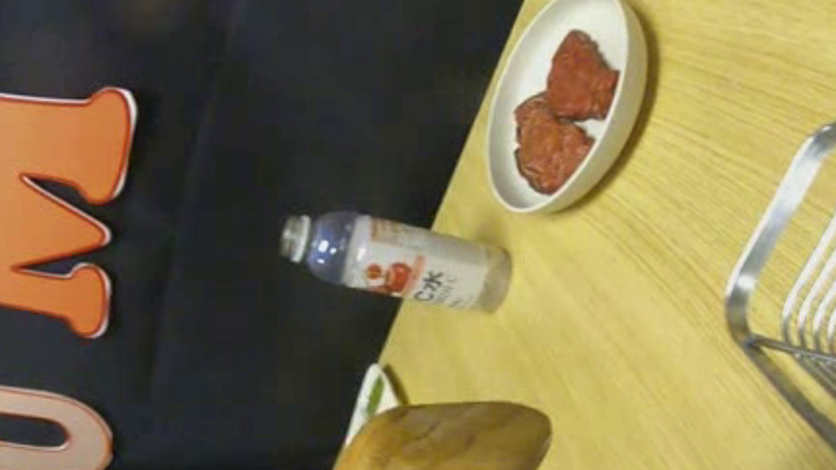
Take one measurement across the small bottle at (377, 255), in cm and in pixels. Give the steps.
Actual size ≈ 18.6 cm
Opposite edges: (282, 235), (506, 283)
Size in pixels = √((506 − 282)² + (283 − 235)²) = 229 px
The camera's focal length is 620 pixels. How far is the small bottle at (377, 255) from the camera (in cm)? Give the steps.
Depth = focal length × actual size / size in pixels = 620 × 18.6 / 229 = 50.4 cm
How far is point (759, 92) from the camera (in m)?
0.27
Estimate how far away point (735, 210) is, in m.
0.28
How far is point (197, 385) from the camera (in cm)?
87.0
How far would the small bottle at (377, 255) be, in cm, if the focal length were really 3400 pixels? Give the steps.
Depth = focal length × actual size / size in pixels = 3400 × 18.6 / 229 = 276.2 cm
